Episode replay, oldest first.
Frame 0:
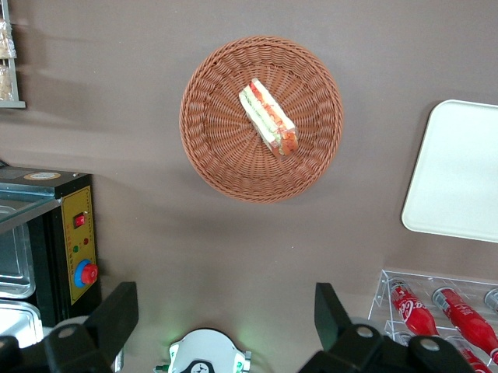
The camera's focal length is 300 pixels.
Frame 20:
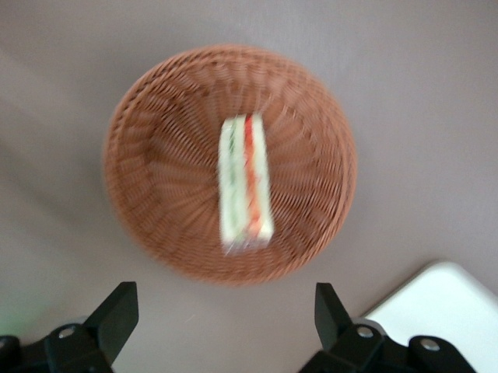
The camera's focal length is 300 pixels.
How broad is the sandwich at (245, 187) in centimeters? 5.4 centimetres
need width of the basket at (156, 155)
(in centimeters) 28.7 centimetres
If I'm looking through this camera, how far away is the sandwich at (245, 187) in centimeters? 31.1 centimetres
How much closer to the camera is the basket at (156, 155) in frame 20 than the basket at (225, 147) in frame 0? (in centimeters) 21.0 centimetres
